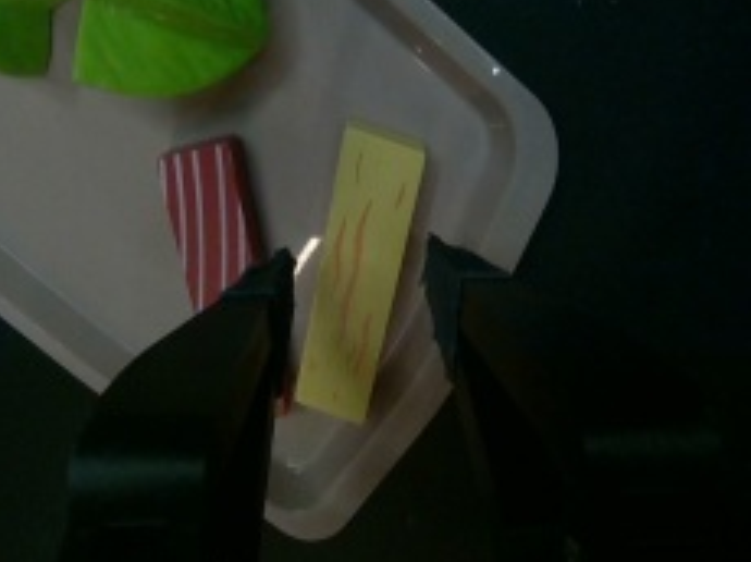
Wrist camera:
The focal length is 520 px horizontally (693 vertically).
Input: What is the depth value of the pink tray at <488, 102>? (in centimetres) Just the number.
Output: 15.3
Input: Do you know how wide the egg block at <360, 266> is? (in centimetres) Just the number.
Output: 2.5
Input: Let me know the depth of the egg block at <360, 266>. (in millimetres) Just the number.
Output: 162
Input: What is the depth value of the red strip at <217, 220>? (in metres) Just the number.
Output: 0.165
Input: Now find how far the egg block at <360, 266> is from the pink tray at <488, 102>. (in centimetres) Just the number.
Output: 5.4
